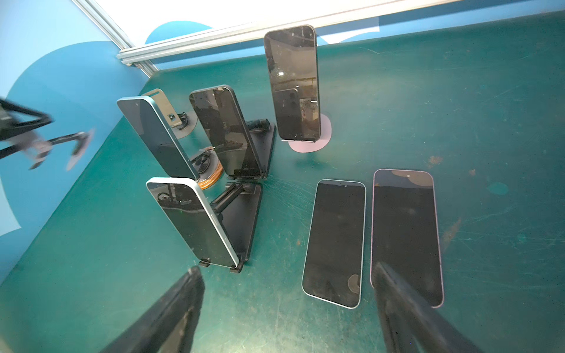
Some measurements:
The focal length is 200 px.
**Question:** Give the depth of the pale-edged phone at (x=196, y=220) relative to the camera. Use inches.
**Answer:** I'd say 9.2 inches.

**Question:** Relative to the gripper, how far over to the left or right is the pale-edged phone at (x=196, y=220)? Use inches.
**Answer:** Close to 4.0 inches left.

